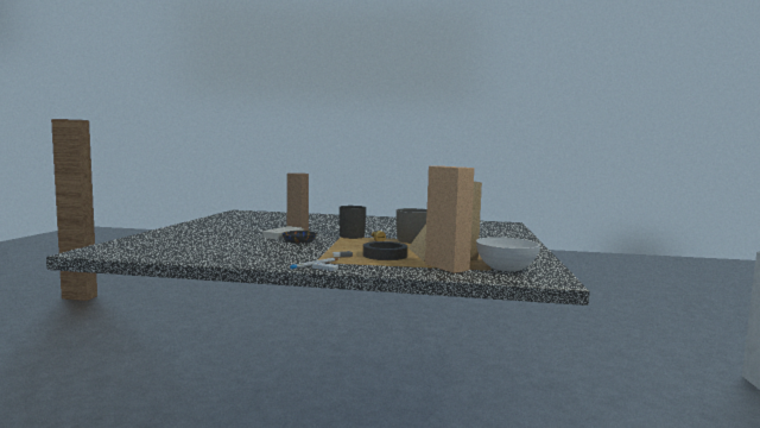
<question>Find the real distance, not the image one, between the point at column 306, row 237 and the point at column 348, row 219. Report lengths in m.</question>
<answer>Around 0.132 meters.</answer>
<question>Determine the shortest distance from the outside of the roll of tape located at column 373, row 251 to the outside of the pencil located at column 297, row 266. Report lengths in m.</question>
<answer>Around 0.063 meters.</answer>
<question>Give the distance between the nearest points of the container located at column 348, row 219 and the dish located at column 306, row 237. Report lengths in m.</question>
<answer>Around 0.074 meters.</answer>
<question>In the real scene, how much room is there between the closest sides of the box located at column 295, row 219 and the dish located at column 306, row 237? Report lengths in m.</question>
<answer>Around 0.076 meters.</answer>
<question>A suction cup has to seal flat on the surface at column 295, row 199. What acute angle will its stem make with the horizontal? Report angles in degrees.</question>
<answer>Around 0°.</answer>
